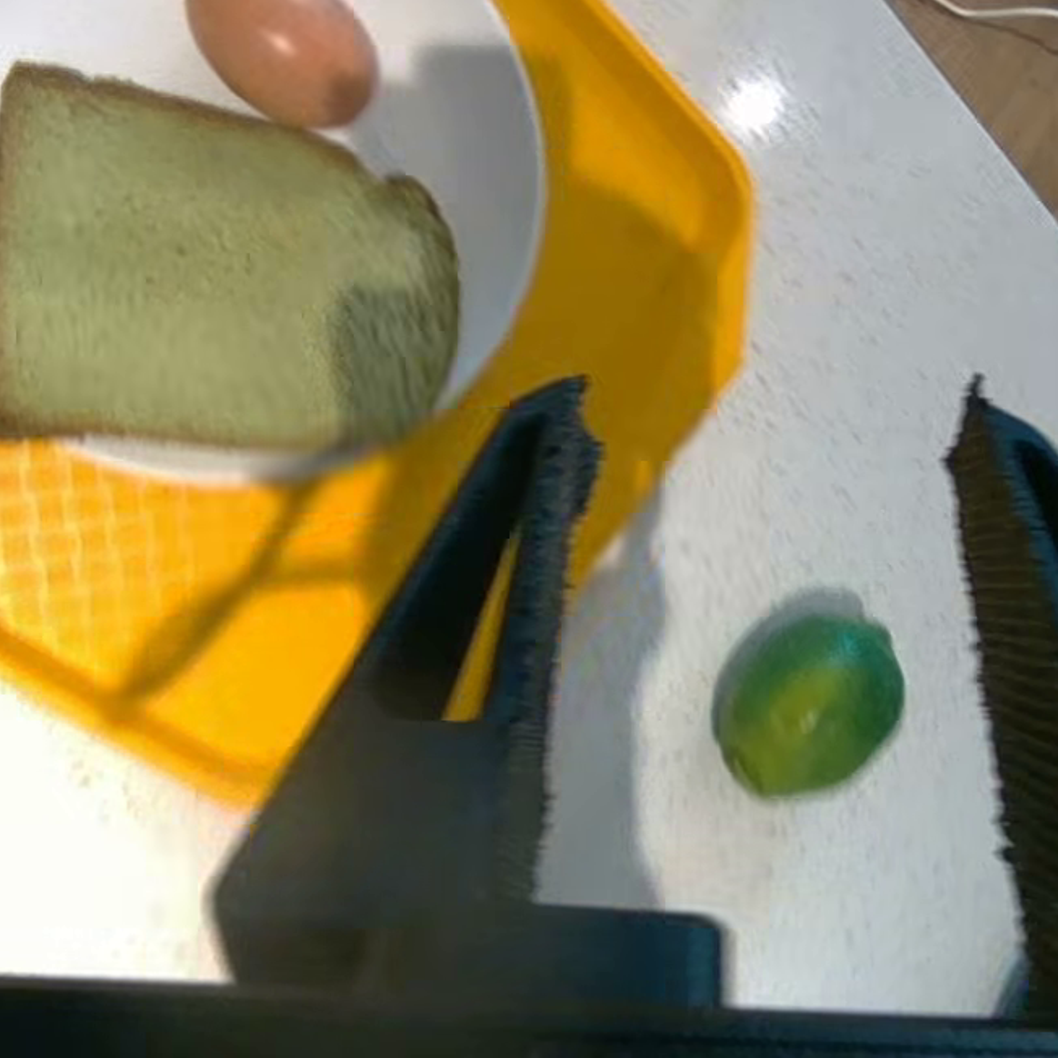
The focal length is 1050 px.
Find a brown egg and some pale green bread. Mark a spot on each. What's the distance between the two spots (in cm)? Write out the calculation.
Brown egg: pixel (279, 33), depth ≈ 29.7 cm
Pale green bread: pixel (221, 273), depth ≈ 31.1 cm
Gap across the image ≈ 7.0 cm
Depth gap = 31.1 − 29.7 = 1.4 cm
Straight-line distance = √(gap across the image² + depth gap²) = √(7.0² + 1.4²) = 7.1 cm
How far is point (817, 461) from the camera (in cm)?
43.7
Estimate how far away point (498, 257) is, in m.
0.355
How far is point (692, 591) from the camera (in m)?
0.419
